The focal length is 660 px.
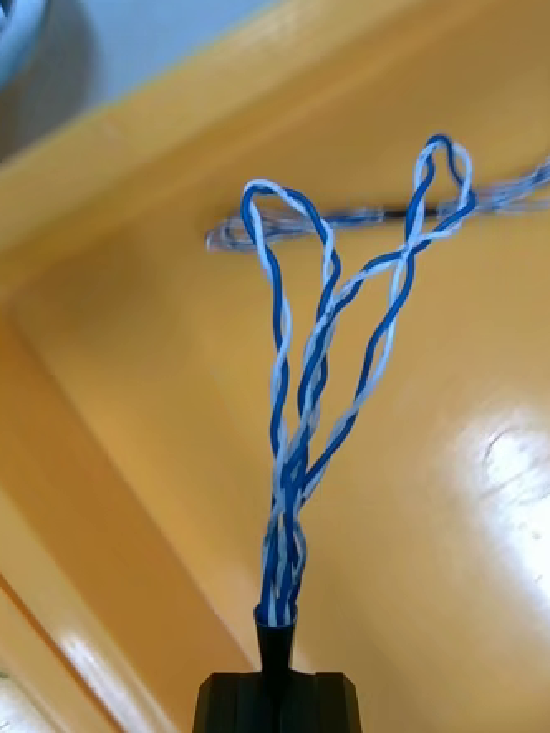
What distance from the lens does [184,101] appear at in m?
0.16

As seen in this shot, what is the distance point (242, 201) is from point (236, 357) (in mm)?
54

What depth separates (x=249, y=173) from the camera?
22.1cm

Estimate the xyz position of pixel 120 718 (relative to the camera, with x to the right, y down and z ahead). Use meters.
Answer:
(-0.046, 0.105, 0.193)

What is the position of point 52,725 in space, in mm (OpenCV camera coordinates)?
(-66, 107, 192)

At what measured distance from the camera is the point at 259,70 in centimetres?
15.4

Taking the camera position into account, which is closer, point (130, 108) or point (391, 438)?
point (130, 108)

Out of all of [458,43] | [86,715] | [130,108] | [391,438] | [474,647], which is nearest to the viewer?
[130,108]

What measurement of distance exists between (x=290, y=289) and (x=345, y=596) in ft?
0.40

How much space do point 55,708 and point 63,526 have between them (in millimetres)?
54

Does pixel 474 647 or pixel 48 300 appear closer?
pixel 48 300

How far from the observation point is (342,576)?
25.4cm

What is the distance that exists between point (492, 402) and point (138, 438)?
0.429ft

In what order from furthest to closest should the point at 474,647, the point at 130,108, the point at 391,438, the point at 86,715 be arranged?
the point at 474,647 > the point at 391,438 > the point at 86,715 > the point at 130,108

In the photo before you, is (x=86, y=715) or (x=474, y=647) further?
(x=474, y=647)

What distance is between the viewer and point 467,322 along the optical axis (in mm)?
233

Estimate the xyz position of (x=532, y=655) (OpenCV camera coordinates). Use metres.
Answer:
(0.106, 0.120, 0.266)

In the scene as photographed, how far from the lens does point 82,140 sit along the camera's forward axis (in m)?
0.16

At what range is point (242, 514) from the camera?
247mm

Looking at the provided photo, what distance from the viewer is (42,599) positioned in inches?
7.23

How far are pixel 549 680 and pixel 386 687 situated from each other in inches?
2.71

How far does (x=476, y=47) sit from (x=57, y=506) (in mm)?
198

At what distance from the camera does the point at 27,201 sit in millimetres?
159
